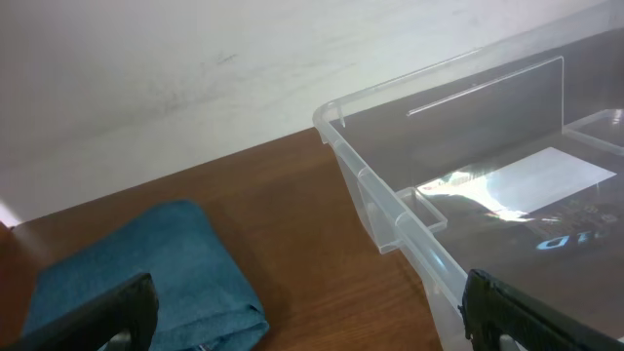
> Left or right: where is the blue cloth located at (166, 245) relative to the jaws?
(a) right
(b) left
(b) left
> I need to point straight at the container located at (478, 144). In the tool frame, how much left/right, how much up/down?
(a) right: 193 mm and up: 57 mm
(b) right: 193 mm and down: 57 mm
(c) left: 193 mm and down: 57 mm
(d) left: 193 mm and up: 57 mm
(b) right: 193 mm and down: 57 mm
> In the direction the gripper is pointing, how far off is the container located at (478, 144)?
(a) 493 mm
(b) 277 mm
(b) 277 mm
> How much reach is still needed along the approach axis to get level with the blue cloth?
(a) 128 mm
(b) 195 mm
(b) 195 mm
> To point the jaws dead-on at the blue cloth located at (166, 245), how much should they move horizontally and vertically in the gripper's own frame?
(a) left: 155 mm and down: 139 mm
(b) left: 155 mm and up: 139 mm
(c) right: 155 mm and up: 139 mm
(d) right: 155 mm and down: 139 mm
(a) left: 155 mm and down: 139 mm
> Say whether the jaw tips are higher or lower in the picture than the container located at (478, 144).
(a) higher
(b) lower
(b) lower
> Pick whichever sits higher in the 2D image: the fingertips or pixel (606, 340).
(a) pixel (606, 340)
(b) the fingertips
(b) the fingertips
